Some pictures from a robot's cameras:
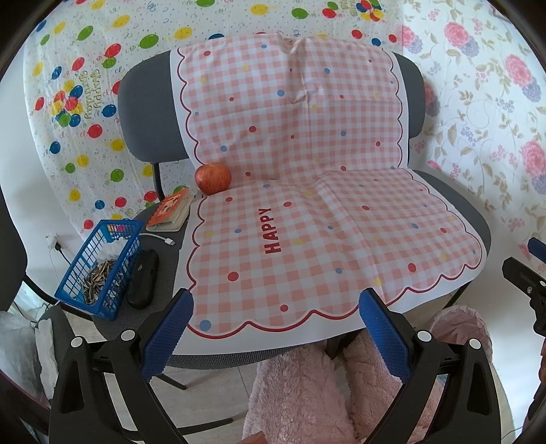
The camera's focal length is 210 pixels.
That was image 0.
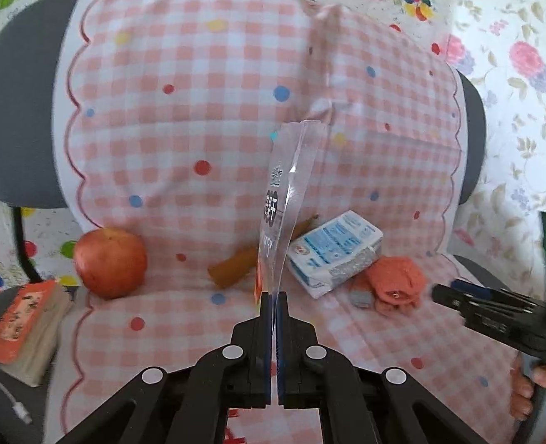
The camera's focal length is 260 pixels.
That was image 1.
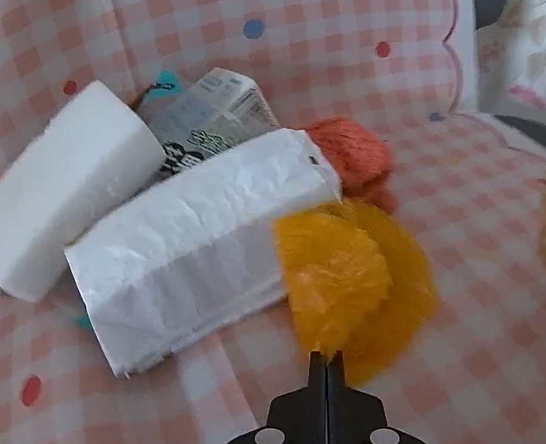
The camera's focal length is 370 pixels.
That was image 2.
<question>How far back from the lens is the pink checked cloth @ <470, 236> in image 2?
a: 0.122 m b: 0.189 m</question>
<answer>b</answer>
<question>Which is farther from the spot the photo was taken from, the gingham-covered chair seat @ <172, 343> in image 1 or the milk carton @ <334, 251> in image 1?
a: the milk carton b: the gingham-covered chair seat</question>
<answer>a</answer>
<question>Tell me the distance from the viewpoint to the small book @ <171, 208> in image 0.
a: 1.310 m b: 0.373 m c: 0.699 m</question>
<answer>b</answer>
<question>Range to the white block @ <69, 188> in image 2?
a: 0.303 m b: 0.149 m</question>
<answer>b</answer>
